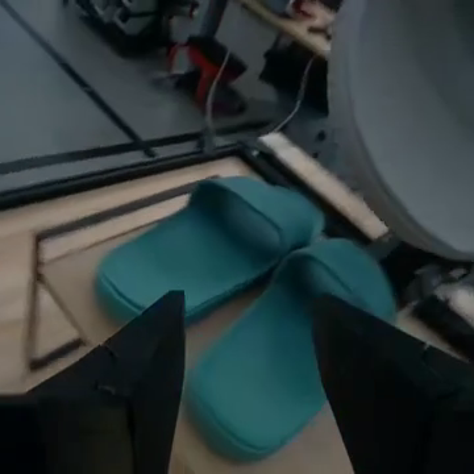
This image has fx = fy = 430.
Input: Does the teal slide seen at column 256, row 395 sit on the left-hand side of the gripper in this picture?
Output: nope
Input: Looking down the gripper's axis, how far ahead of the tips is the teal slide seen at column 256, row 395?
Output: 13.6 centimetres
